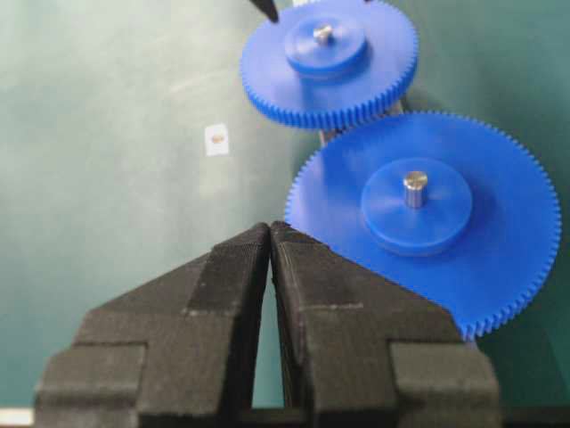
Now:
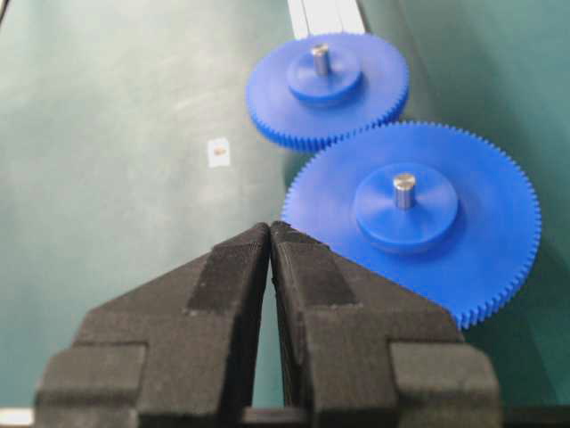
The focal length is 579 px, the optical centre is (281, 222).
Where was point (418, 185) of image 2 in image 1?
[430, 183]
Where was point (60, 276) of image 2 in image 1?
[54, 274]
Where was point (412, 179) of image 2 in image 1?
[424, 178]
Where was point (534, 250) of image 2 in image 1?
[554, 253]
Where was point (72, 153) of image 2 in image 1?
[63, 141]
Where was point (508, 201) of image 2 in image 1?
[525, 199]
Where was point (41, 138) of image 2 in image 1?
[30, 124]
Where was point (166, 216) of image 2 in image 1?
[163, 209]
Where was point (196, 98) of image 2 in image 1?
[192, 80]
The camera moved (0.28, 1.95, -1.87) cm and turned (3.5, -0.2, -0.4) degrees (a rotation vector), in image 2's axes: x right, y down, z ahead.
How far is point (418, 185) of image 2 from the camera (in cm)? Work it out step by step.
Match in image 1: (430, 183)
Lens distortion: small
Corrected for the turn = (430, 183) rotated by (-3.5, 0.2, 0.4) degrees = (432, 219)
Shift in y = 219 - 185 = 34 px
Pixels from centre = 219 - 222 = -3 px
Depth = (focal length · move down - pixels from centre · move ahead) / shift = (579 · 1.95 - (-3) · (-1.87)) / 34 = (1129.05 - 5.61) / 34 = 1123.44 / 34 = 33.0 cm
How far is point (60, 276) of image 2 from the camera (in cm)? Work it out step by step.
Match in image 1: (54, 274)
Lens distortion: small
Corrected for the turn = (54, 274) rotated by (-3.5, 0.2, 0.4) degrees = (54, 308)
Shift in y = 308 - 276 = 32 px
Pixels from centre = 308 - 222 = 86 px
Depth = (focal length · move down - pixels from centre · move ahead) / shift = (579 · 1.95 - 86 · (-1.87)) / 32 = (1129.05 - (-160.82)) / 32 = 1289.87 / 32 = 40.3 cm
